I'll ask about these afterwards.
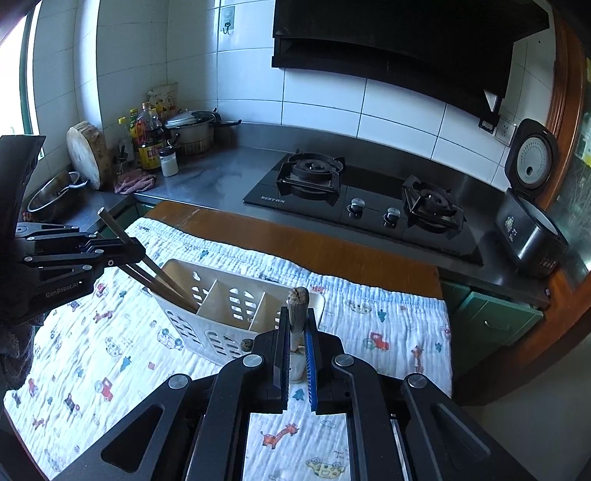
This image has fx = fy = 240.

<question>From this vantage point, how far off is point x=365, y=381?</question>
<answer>2.5 inches.</answer>
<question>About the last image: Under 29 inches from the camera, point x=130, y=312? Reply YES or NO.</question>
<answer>YES.</answer>
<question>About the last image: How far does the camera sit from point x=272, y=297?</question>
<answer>10.5 inches.</answer>
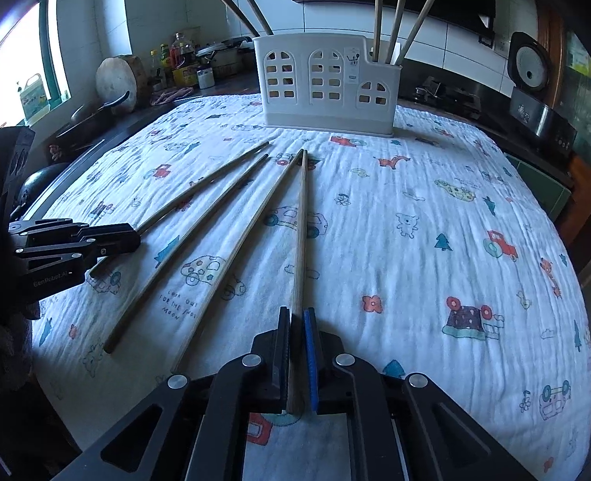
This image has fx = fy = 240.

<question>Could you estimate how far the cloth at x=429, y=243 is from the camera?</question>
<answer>6.3 inches.</answer>
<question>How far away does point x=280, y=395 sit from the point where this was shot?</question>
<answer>2.3 inches.</answer>
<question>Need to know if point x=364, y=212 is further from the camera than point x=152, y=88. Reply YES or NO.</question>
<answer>NO.</answer>
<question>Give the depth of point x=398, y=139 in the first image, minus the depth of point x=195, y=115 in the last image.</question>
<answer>16.4 inches.</answer>
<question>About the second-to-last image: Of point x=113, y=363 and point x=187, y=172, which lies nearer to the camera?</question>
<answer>Point x=113, y=363.</answer>
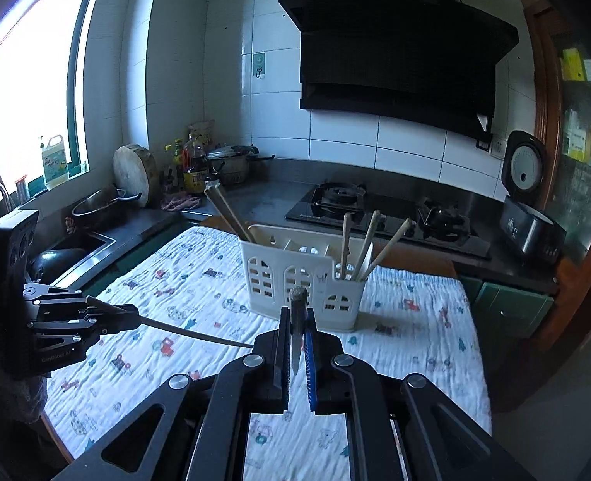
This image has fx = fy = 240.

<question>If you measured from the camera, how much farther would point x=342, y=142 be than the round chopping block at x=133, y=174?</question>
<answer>9.8 inches.</answer>
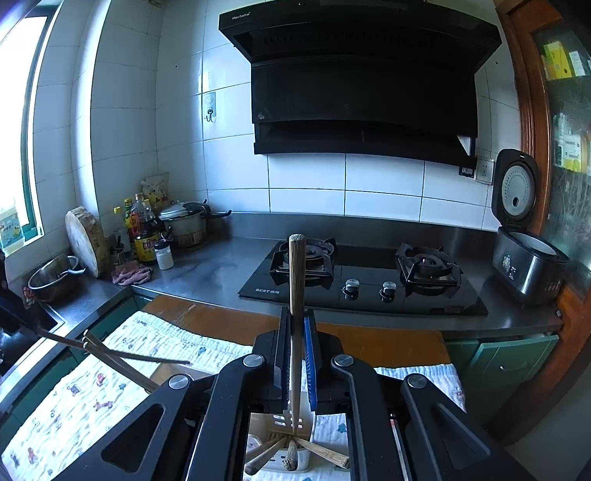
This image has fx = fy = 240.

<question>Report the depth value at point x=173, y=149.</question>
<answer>42.1 inches.</answer>
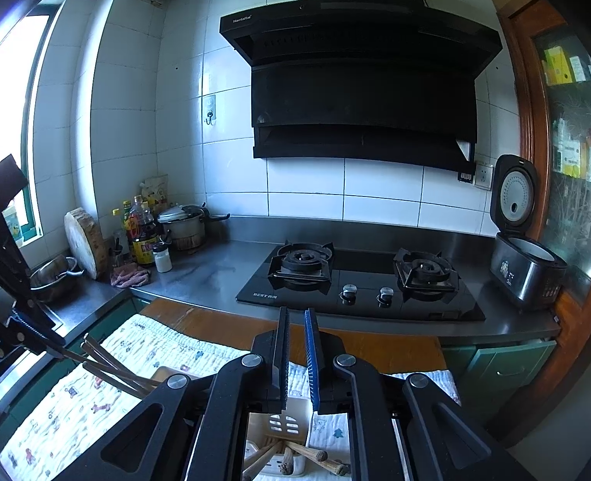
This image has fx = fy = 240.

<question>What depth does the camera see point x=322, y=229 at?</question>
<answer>39.5 inches.</answer>
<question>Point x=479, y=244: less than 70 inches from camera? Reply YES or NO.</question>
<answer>YES.</answer>
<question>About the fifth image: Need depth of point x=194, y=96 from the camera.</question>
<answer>37.2 inches.</answer>
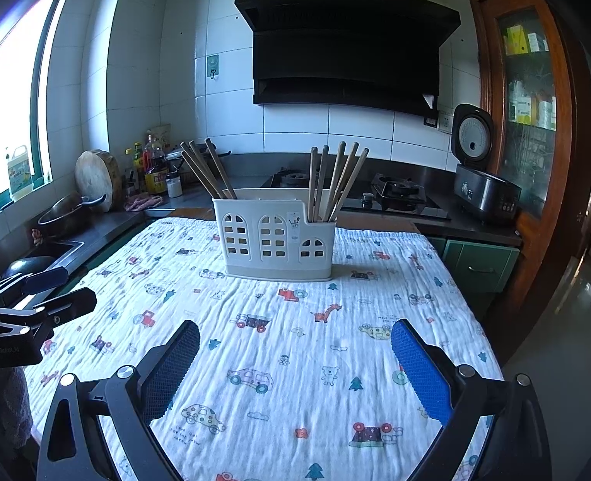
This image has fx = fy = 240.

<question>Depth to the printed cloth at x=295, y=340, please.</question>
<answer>11.2 inches.</answer>
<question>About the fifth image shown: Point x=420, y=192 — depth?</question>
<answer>34.3 inches.</answer>
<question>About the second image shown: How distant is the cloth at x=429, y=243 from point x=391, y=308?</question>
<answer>2.6 inches.</answer>
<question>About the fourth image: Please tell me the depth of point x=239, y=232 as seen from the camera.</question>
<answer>43.5 inches.</answer>
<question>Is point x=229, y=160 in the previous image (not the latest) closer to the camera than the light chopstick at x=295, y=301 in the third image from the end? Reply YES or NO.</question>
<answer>NO.</answer>
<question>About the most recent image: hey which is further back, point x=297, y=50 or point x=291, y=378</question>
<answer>Point x=297, y=50.</answer>
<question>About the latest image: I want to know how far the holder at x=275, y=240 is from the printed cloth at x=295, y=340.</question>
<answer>6.2 inches.</answer>
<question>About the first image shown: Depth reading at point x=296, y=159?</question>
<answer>32.6 inches.</answer>
